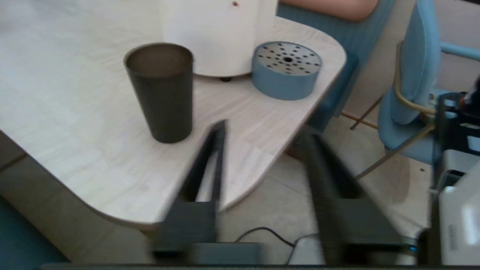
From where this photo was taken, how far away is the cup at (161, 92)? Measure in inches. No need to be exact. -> About 11 in.
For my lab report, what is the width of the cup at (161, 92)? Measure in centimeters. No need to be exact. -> 7 cm, roughly.
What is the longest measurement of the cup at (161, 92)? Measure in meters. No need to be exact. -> 0.13 m or so.
